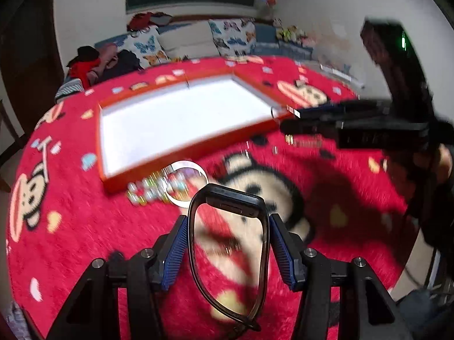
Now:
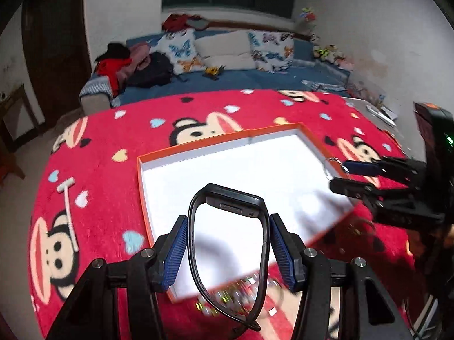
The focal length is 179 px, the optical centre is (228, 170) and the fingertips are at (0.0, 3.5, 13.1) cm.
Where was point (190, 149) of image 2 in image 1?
[138, 94]
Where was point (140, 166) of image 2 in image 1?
[99, 110]
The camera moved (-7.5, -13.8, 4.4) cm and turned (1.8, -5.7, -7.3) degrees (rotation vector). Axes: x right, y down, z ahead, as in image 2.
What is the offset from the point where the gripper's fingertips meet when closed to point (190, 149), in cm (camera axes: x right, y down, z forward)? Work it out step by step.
Same point in image 1: (138, 94)
Lens distortion: too large to triangulate
Depth by eye ≈ 31.0 cm
Right of the camera ≈ -6.7 cm
Down from the camera ≈ -3.9 cm
From the fingertips = (right, down, depth) − fingertips = (-6.7, -3.9, 31.0) − (0.0, 3.5, 13.1) = (-6.7, -7.4, 17.9) cm
Between the fingers? no
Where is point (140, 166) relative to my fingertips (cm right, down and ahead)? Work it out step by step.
Same point in image 1: (99, 110)
Lens distortion: too large to triangulate
Depth by eye ≈ 26.5 cm
Right of the camera ≈ -14.3 cm
Down from the camera ≈ -0.6 cm
From the fingertips = (right, down, depth) − fingertips = (-14.3, -0.6, 26.5) − (0.0, 3.5, 13.1) = (-14.3, -4.1, 13.4) cm
Between the fingers? no
